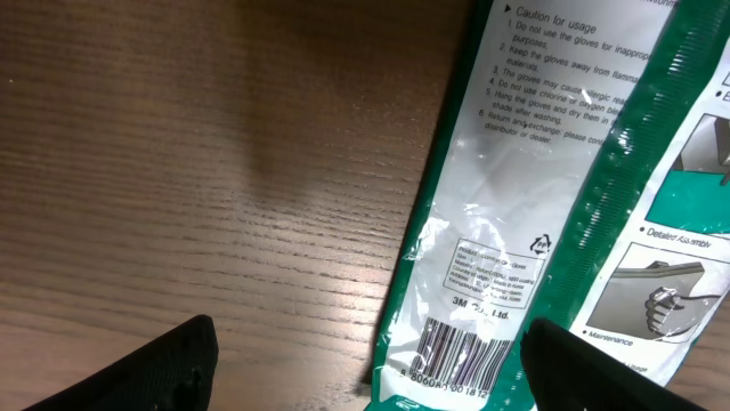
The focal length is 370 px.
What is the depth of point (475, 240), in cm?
13.7
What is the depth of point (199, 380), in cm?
9.0
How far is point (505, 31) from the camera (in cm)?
11.6
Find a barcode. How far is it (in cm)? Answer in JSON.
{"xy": [460, 360], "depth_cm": 15.2}
